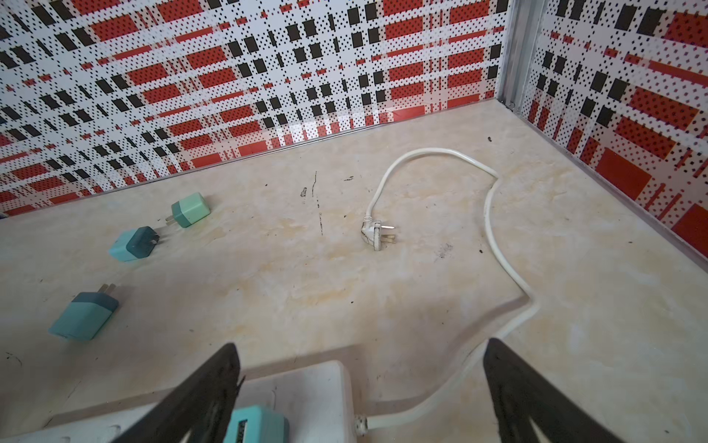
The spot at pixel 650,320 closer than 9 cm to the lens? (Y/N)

N

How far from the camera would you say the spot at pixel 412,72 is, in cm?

It's roughly 49.3 cm from the lens.

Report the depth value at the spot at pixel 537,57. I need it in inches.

It's 17.5 in away.

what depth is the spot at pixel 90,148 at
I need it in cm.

The camera is 53.1 cm from the spot at pixel 90,148.

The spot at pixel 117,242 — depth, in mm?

Around 361 mm.

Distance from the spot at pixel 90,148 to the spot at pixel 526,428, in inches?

The distance is about 31.5 in.

